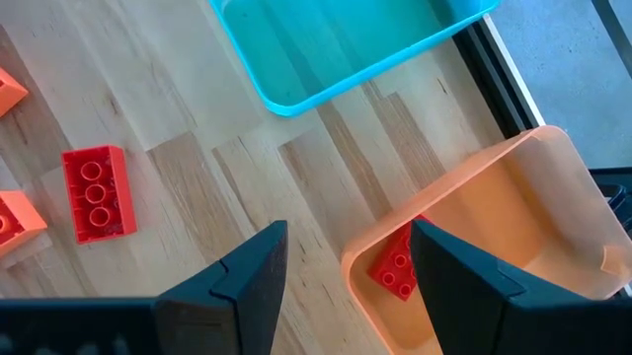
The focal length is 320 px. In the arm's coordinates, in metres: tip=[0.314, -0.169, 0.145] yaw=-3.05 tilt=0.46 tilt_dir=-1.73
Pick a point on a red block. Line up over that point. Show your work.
Red block: pixel (396, 265)
Spot straight below the gripper: (313, 217)
Gap right in the picture ≈ 0.061 m
Gap up in the picture ≈ -0.037 m
Picture right, in the arm's axes = (cos(yaw), sin(yaw)) = (cos(-3.05), sin(-3.05)) = (-0.996, -0.091)
Picture up, in the arm's axes = (-sin(yaw), cos(yaw)) = (0.091, -0.996)
Move = gap right · picture right + gap up · picture up = 0.061 · (-0.996, -0.091) + (-0.037) · (0.091, -0.996) = (-0.064, 0.031) m
Goal = tip + move = (0.314, -0.169) + (-0.064, 0.031) = (0.250, -0.138) m
Length of the move = √((-0.064)² + 0.031²) = 0.071 m
Lined up already (within 0.02 m)? 0.071 ≥ 0.02, so no
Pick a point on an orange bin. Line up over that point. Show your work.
Orange bin: pixel (553, 217)
Spot straight below the gripper: (313, 217)
Gap right in the picture ≈ 0.206 m
Gap up in the picture ≈ -0.001 m
Picture right, in the arm's axes = (cos(yaw), sin(yaw)) = (cos(-3.05), sin(-3.05)) = (-0.996, -0.091)
Picture up, in the arm's axes = (-sin(yaw), cos(yaw)) = (0.091, -0.996)
Move = gap right · picture right + gap up · picture up = 0.206 · (-0.996, -0.091) + (-0.001) · (0.091, -0.996) = (-0.205, -0.018) m
Goal = tip + move = (0.314, -0.169) + (-0.205, -0.018) = (0.109, -0.187) m
Length of the move = √((-0.205)² + (-0.018)²) = 0.206 m
Lined up already (within 0.02 m)? 0.206 ≥ 0.02, so no
